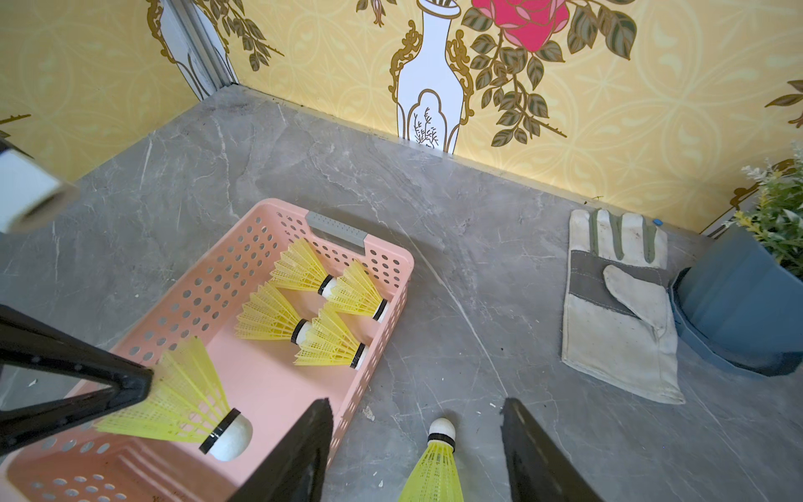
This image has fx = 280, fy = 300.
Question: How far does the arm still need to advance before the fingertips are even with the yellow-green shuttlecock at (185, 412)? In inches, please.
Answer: 1.7 in

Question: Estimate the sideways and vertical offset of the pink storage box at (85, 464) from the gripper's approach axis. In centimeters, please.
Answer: 28.7 cm left and 17.6 cm down

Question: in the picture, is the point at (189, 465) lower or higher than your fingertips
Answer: lower

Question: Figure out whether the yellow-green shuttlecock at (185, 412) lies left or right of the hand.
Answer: left

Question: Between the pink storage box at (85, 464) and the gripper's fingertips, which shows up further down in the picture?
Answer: the pink storage box at (85, 464)

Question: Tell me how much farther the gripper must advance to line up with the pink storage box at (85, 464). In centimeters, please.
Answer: 7.9 cm

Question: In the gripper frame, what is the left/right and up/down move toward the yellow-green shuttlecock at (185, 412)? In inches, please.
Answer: 5.2 in left and 2.4 in down

